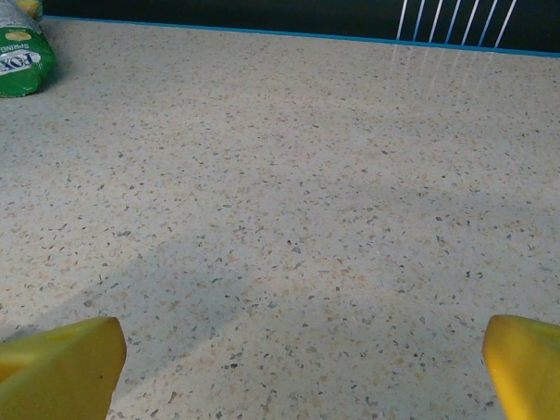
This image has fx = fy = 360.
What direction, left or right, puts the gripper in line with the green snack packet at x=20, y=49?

left

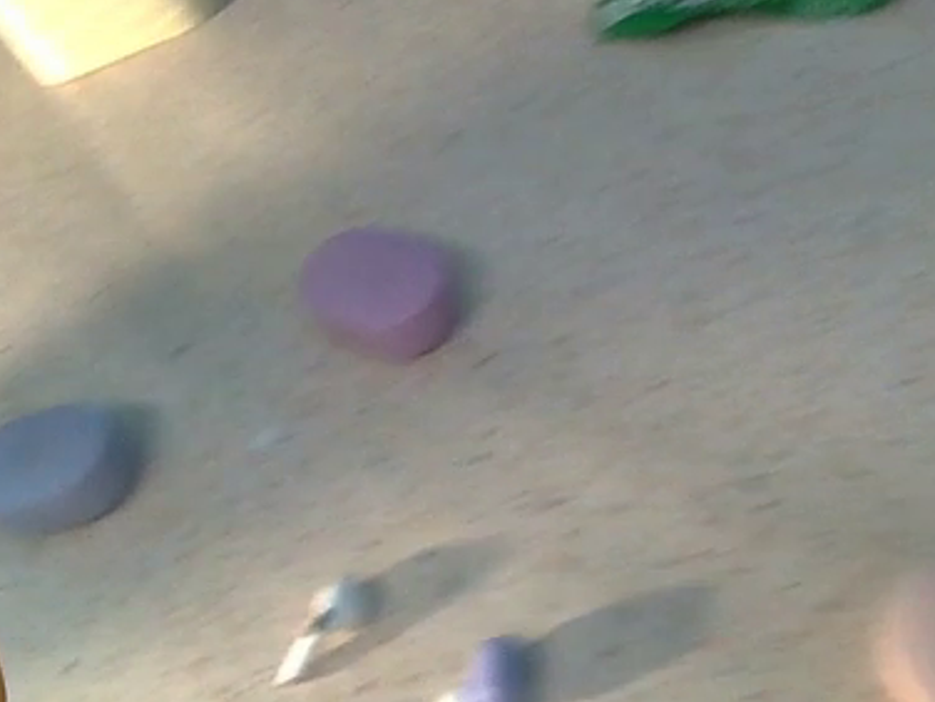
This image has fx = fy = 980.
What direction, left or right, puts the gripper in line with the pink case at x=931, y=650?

right

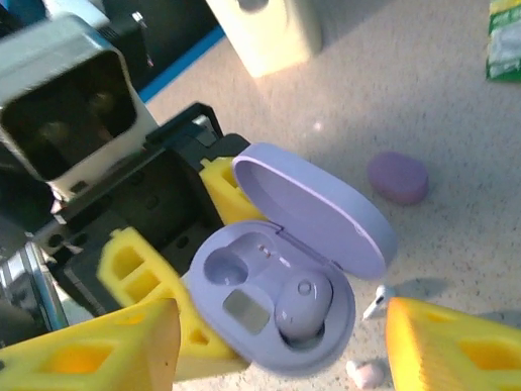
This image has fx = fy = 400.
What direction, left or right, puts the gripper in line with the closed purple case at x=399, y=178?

right

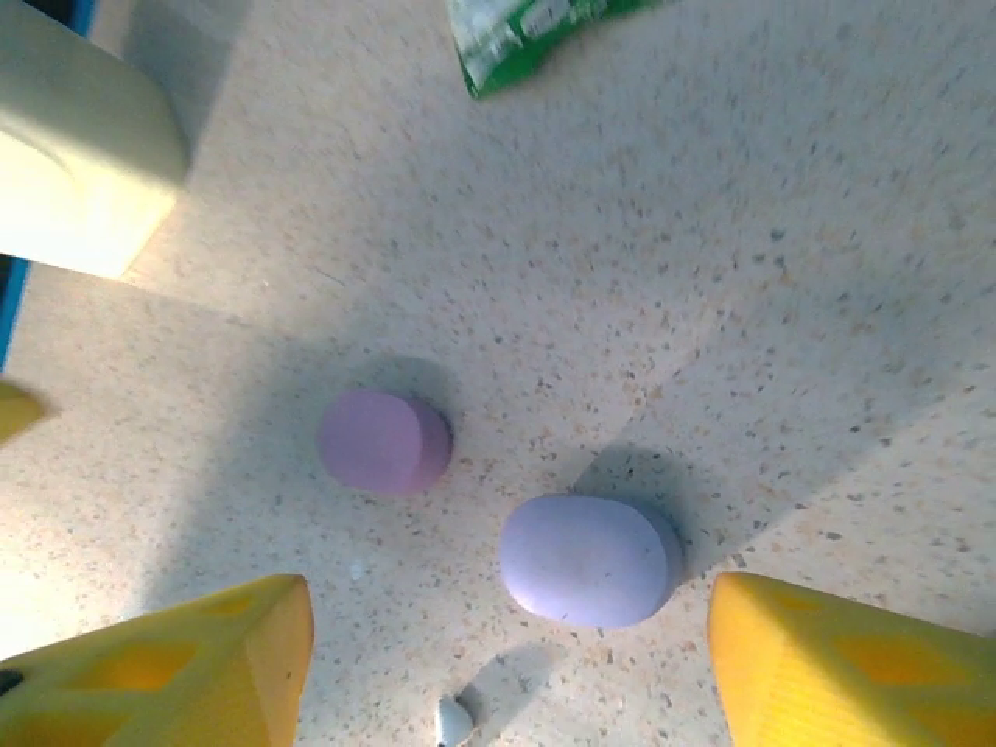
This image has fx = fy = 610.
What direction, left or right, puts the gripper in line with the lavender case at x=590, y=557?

right

